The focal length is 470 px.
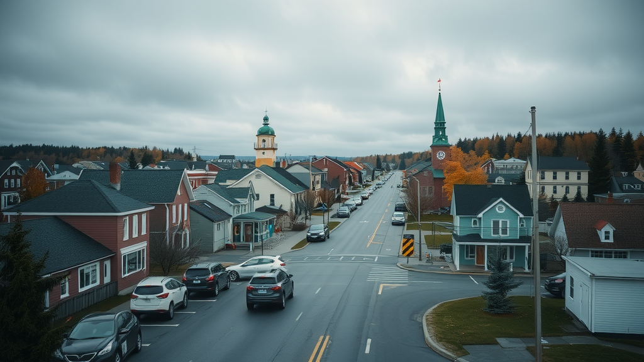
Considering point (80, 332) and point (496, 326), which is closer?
point (80, 332)

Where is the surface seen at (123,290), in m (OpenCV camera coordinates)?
(-11.70, 6.47, 27.75)

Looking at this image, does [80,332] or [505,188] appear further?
[505,188]

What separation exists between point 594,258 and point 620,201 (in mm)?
47726

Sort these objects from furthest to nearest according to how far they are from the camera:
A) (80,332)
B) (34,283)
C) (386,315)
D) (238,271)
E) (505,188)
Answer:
(505,188), (238,271), (386,315), (80,332), (34,283)

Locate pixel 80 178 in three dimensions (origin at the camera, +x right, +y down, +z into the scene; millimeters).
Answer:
(-19709, -231, 38469)

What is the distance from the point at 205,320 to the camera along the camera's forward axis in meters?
20.6

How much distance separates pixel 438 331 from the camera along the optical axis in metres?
18.6

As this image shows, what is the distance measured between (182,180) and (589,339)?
107 feet

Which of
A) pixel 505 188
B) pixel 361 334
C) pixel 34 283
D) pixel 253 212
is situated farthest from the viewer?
pixel 253 212

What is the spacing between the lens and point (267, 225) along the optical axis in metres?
54.2

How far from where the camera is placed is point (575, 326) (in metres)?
19.4

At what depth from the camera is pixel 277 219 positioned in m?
61.4

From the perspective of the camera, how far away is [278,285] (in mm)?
22328

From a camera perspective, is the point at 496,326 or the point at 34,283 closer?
the point at 34,283

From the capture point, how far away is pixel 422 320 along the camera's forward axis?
20.7 m

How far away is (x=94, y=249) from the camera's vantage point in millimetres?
25562

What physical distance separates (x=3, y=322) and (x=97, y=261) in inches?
589

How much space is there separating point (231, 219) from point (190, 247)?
14993mm

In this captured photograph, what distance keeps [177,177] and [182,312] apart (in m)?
20.0

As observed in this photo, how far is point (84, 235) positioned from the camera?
26750 mm

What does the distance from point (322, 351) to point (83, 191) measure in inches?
767

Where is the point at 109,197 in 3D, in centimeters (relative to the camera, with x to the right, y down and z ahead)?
(-1271, 96, 2811)
